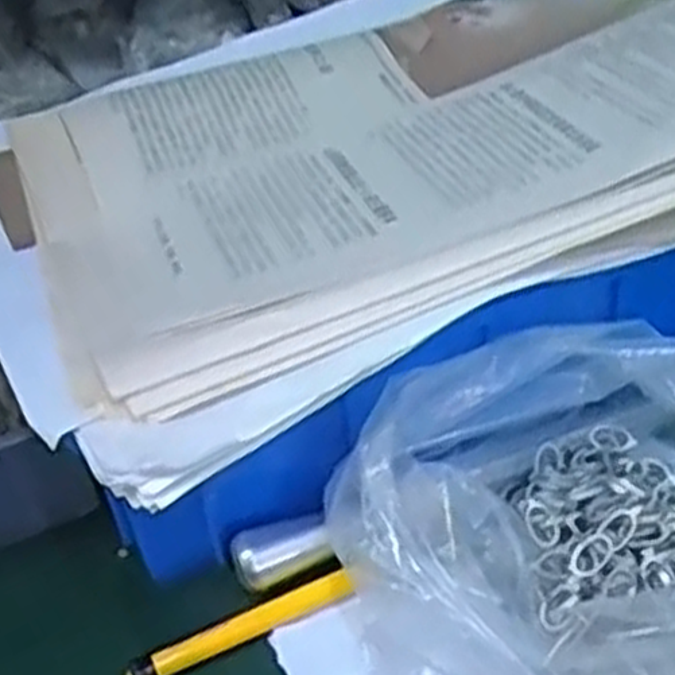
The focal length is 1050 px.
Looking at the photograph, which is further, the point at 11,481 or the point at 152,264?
the point at 11,481

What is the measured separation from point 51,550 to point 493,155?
22.4 centimetres

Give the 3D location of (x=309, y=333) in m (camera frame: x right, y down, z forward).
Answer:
(-0.008, -0.001, 0.313)

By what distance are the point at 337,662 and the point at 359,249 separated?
136 millimetres

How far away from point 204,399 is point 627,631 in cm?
14.3

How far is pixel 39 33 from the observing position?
1.714m

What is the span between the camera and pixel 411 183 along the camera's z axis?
36.0cm

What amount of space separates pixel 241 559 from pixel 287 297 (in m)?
0.098

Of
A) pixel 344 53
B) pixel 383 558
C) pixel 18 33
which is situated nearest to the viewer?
pixel 383 558

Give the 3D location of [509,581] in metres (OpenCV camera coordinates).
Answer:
(0.053, 0.075, 0.318)

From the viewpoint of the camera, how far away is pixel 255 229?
0.356m

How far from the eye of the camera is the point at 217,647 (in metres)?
0.351

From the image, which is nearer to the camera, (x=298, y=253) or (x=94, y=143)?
(x=298, y=253)

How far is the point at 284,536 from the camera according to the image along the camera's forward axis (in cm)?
36.7

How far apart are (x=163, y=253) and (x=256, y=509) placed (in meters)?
0.096

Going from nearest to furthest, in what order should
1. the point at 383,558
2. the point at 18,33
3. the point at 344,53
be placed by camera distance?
the point at 383,558
the point at 344,53
the point at 18,33

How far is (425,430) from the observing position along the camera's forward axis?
34.1 centimetres

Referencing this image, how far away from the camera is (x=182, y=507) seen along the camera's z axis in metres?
0.364

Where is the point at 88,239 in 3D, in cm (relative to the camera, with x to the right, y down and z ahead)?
(-8.7, -3.4, 37.0)

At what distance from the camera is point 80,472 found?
40.1 cm

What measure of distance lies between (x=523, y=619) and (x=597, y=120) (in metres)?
0.170

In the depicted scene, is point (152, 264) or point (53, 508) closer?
point (152, 264)

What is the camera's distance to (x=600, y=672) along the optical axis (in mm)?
303
